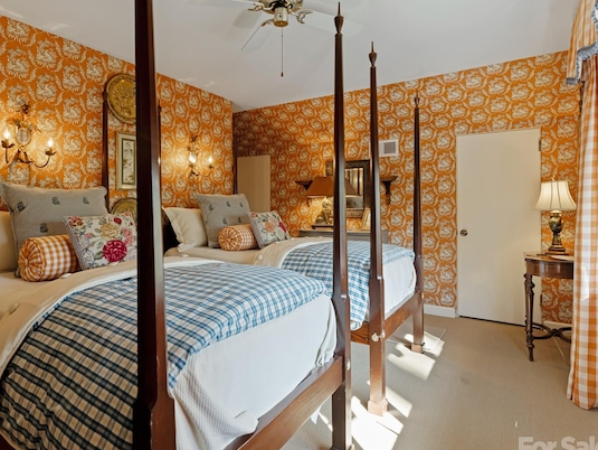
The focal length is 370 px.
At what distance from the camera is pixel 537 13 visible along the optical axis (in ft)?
9.26

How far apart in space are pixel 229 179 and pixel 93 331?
3.69m

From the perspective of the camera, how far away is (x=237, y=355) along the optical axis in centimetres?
111

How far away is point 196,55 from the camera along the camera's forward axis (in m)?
3.31

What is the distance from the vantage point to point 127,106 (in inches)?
133

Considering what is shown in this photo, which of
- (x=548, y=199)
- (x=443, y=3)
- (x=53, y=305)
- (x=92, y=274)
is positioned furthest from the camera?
(x=548, y=199)

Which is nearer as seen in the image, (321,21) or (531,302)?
(321,21)

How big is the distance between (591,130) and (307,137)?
10.1 feet

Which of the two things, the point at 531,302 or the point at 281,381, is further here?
the point at 531,302

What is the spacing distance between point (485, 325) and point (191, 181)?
343cm

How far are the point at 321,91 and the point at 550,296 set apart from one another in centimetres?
321

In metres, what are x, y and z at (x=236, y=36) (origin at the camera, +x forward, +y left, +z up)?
(3.00, 0.52, 1.53)

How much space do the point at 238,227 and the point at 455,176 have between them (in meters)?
2.42

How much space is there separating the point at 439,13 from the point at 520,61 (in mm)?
1489

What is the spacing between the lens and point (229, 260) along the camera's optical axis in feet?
9.47

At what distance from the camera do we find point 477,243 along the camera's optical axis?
399 cm

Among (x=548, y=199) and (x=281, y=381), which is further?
(x=548, y=199)

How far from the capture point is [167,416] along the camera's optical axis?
0.82 meters

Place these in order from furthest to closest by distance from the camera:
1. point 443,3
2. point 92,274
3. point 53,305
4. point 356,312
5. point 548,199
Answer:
point 548,199 > point 443,3 > point 356,312 > point 92,274 > point 53,305

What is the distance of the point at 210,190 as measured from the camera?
433 cm

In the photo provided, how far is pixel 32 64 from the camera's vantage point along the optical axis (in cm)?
270

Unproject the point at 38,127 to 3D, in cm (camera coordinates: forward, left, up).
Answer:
(272, 200, 75)

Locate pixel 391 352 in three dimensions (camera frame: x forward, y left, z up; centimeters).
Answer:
(306, -75, -105)
